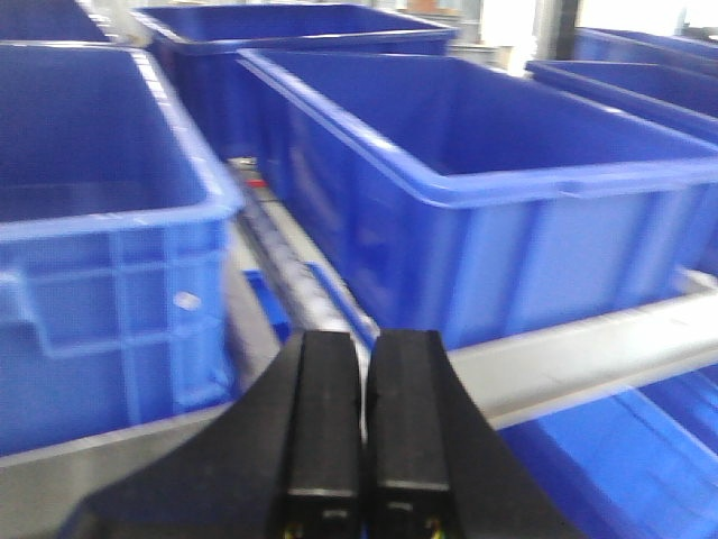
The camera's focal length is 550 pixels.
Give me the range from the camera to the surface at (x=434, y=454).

I'd estimate 3.2 inches.

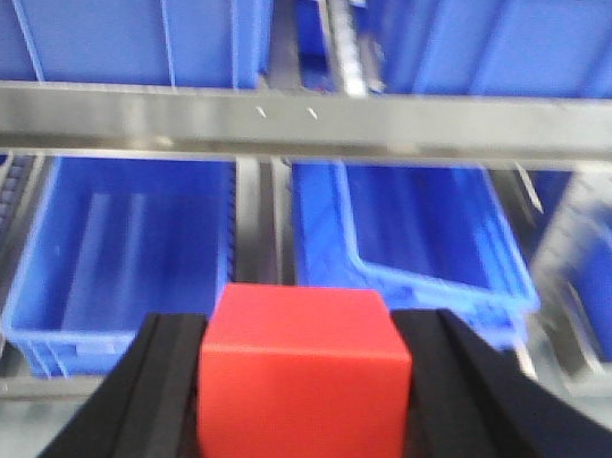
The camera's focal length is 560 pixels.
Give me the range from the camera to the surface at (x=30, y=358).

I'd estimate 35.2 inches.

